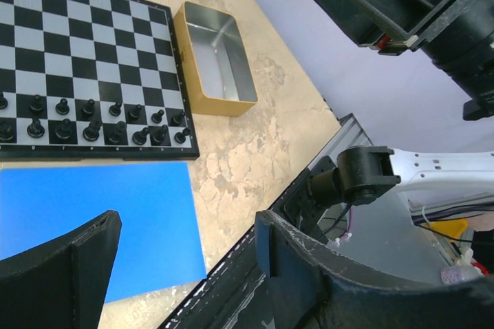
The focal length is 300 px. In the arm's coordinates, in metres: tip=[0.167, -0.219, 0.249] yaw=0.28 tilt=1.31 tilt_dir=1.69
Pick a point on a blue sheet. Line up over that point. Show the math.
Blue sheet: pixel (53, 198)
Spot straight below the gripper: (97, 263)
Error right in the picture ≈ -0.057 m
Error up in the picture ≈ 0.067 m
Picture right, in the arm's axes = (cos(yaw), sin(yaw)) = (cos(0.28), sin(0.28)) = (0.961, 0.276)
Picture up, in the arm's axes = (-sin(yaw), cos(yaw)) = (-0.276, 0.961)
Move = error right * picture right + error up * picture up = -0.057 * (0.961, 0.276) + 0.067 * (-0.276, 0.961) = (-0.073, 0.049) m
New position = tip + move = (0.167, -0.219) + (-0.073, 0.049) = (0.094, -0.170) m
Length of the move = sqrt((-0.073)^2 + 0.049^2) = 0.088 m
Lined up to begin with (within 0.02 m)? 0.088 >= 0.02, so no
